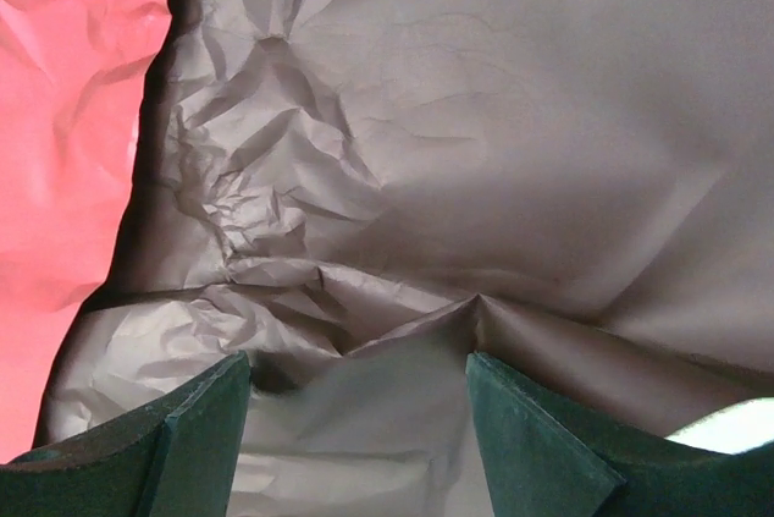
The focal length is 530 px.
From the viewpoint of this photo, the red sheet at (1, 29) is 7.1 inches away.
Seen from the wrist camera, the red sheet is offset from the fingertips by 4.8 inches to the left.
